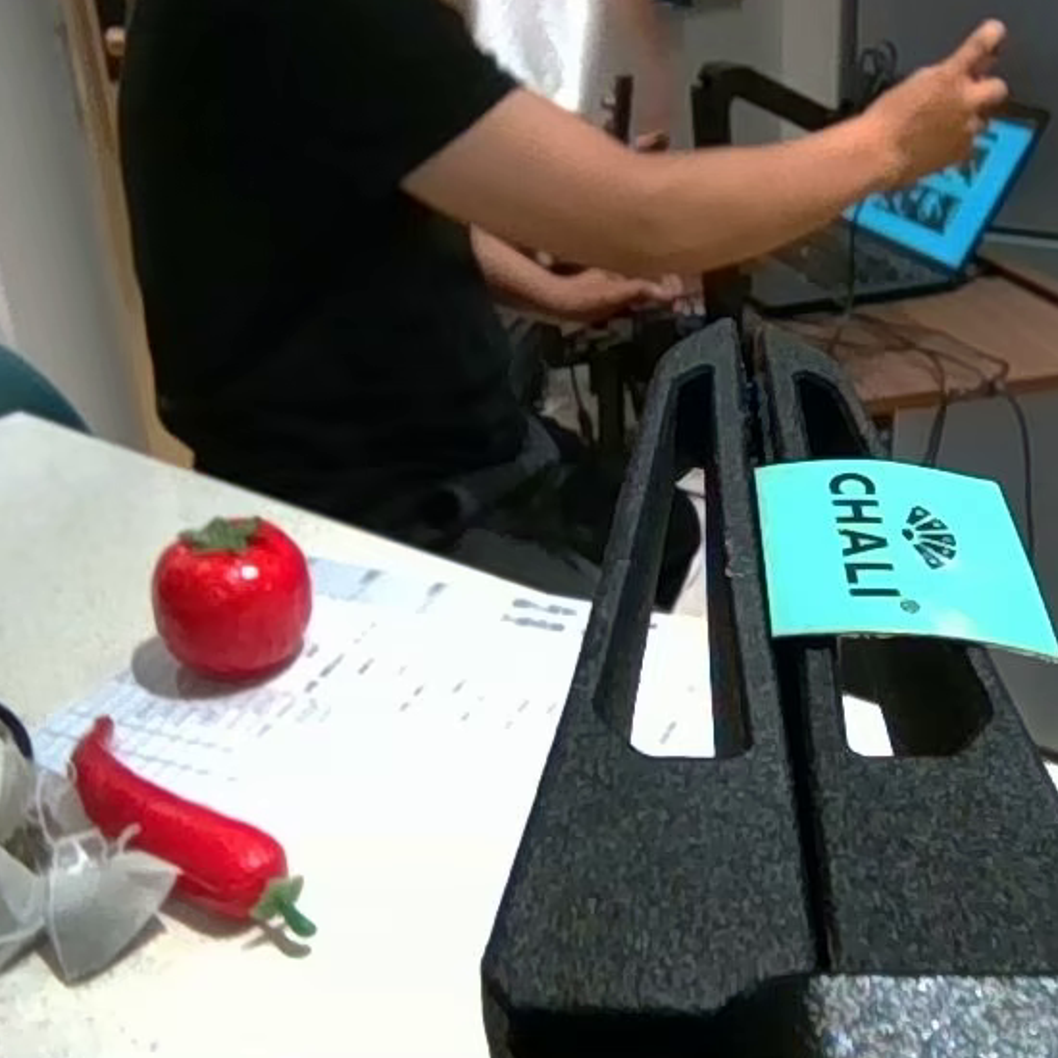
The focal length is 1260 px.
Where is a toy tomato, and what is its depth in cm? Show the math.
Pixel: (231, 587)
Edges: (231, 520), (231, 680)
Size in pixels = 680 − 520 = 160 px
True size ≈ 7.7 cm
Depth = focal length × true size / size in pixels = 1260 × 7.7 / 160 = 60.6 cm
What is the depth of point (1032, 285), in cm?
135.6
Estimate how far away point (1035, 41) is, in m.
1.512
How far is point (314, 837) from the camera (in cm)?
50.6
